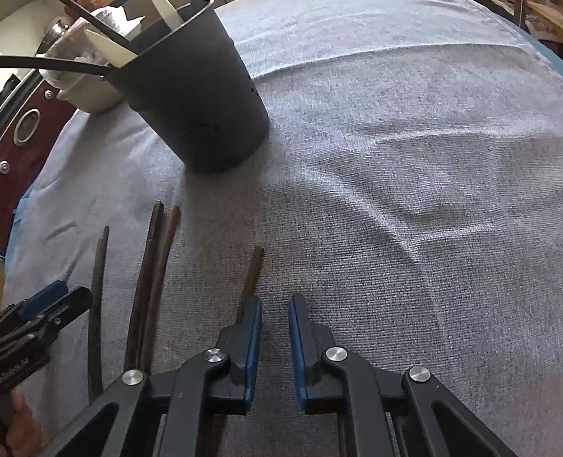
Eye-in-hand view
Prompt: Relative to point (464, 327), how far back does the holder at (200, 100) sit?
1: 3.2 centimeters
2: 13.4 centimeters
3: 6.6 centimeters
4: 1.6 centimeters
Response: 1

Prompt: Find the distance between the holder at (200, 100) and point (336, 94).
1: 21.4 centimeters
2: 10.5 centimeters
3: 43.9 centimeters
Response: 2

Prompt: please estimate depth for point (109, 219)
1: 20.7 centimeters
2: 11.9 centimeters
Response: 1

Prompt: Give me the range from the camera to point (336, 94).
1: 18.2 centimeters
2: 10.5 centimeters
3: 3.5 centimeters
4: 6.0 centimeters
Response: 1

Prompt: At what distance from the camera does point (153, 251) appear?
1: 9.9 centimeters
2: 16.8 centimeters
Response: 2

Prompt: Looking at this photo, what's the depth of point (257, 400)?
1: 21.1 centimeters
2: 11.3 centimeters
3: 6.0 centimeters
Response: 2

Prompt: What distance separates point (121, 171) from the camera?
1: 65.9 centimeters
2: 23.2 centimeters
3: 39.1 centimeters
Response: 2

